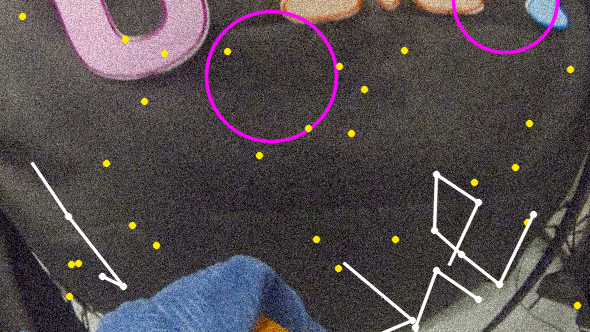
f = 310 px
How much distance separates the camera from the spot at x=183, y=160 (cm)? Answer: The camera is 46.2 cm from the spot at x=183, y=160.
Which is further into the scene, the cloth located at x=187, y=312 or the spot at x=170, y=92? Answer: The spot at x=170, y=92 is the farther one.
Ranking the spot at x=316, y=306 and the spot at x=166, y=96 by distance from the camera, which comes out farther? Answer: The farther one is the spot at x=316, y=306.
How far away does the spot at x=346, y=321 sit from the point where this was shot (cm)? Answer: I'd estimate 70.4 cm.
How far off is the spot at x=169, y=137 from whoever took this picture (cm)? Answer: Looks like 44.4 cm.
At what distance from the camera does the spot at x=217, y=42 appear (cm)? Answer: 39.2 cm, roughly.
